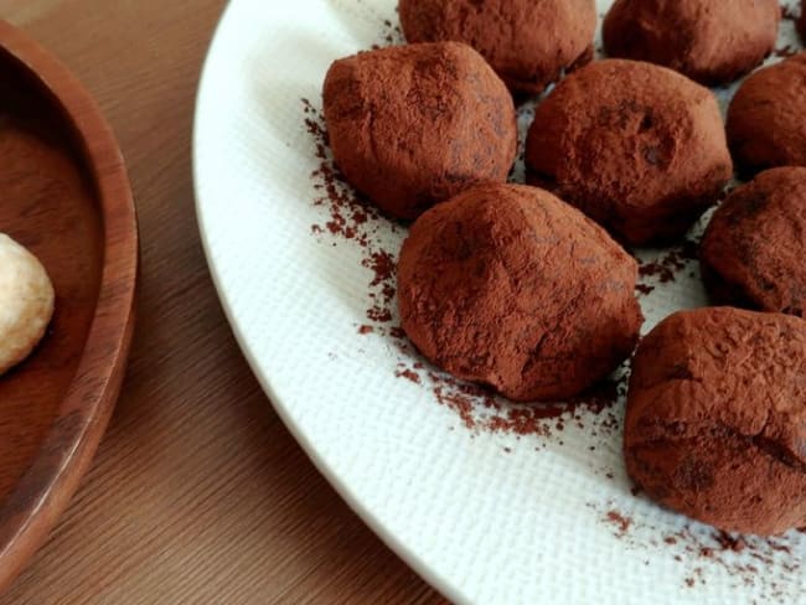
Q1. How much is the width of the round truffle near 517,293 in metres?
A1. Probably around 0.030 meters.

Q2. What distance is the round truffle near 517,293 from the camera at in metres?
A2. I'd say 0.143 meters.

